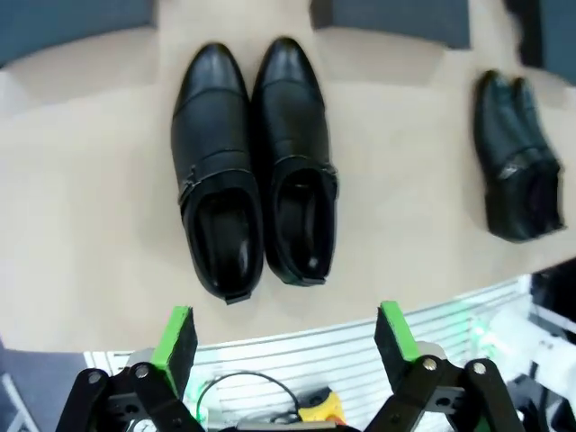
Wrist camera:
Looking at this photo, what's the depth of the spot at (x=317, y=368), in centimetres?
58.0 cm from the camera.

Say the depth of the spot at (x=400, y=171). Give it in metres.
Somewhere near 0.415 m.

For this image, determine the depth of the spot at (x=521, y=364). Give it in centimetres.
Around 54.0 cm.

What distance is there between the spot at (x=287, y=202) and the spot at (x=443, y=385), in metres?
That's roughly 0.242 m.

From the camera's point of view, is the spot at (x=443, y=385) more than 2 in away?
yes

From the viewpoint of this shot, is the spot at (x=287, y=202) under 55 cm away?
yes

